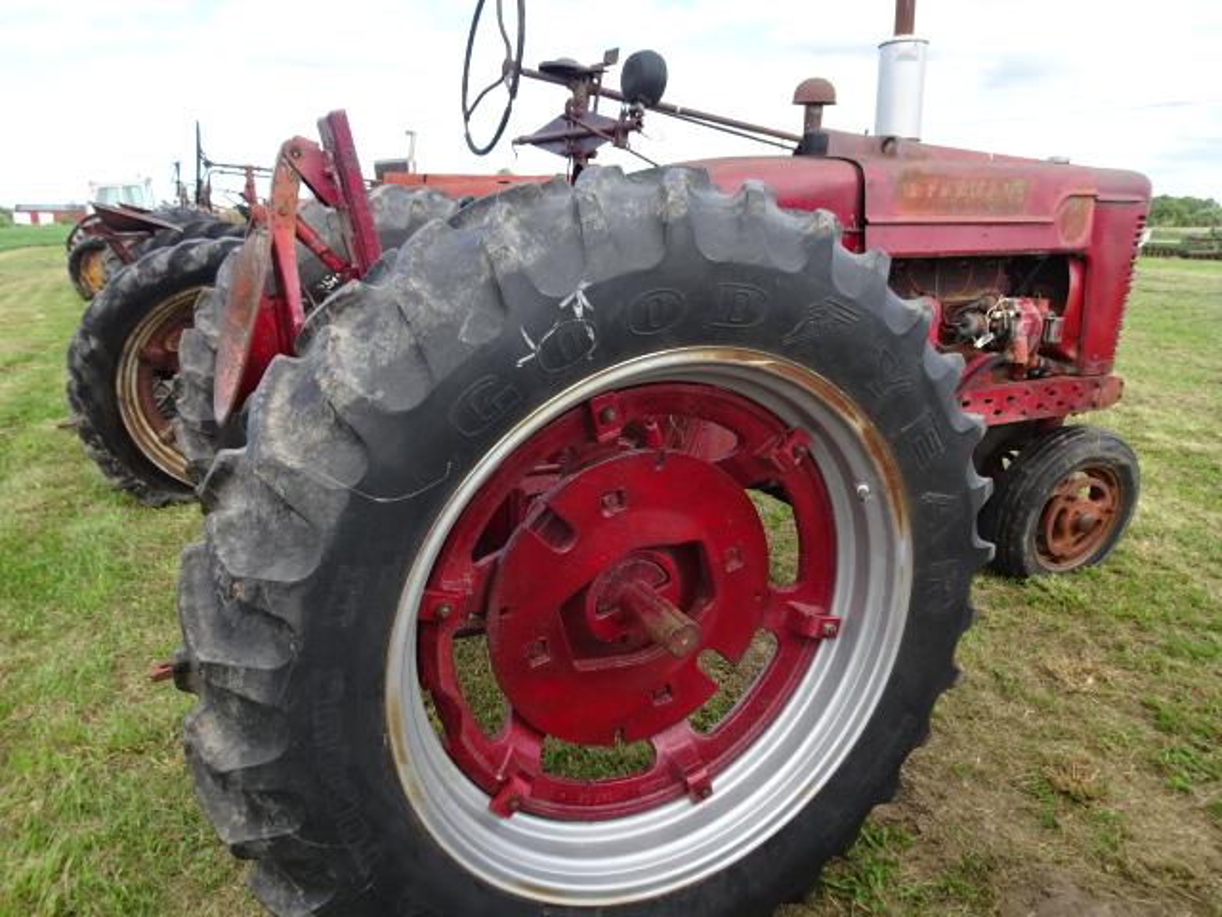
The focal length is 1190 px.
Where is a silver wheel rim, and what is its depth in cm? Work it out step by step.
Pixel: (772, 757)
Edges: (501, 887), (879, 436)
Apparent span = √((879 - 501)² + (887 - 436)²) = 588 px
Real span ≈ 100.5 cm
Depth = focal length × real span / apparent span = 1190 × 100.5 / 588 = 203.4 cm
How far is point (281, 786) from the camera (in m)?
1.650
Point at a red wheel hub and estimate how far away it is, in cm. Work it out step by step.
Pixel: (629, 595)
Edges: (484, 786), (766, 411)
Apparent span = √((766 - 484)² + (786 - 411)²) = 469 px
Real span ≈ 80.2 cm
Depth = focal length × real span / apparent span = 1190 × 80.2 / 469 = 203.5 cm
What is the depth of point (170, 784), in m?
2.525
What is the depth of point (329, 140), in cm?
215.8
